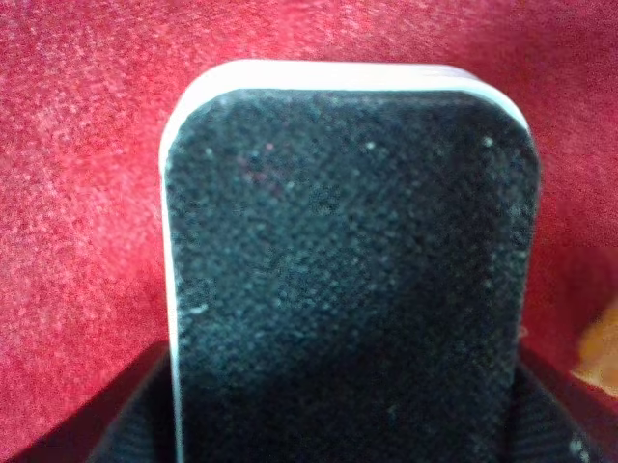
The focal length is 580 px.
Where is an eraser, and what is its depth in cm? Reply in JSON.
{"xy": [347, 259], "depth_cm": 8.4}
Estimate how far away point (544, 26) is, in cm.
16.2
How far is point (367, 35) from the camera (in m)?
0.157
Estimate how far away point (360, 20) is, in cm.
15.6
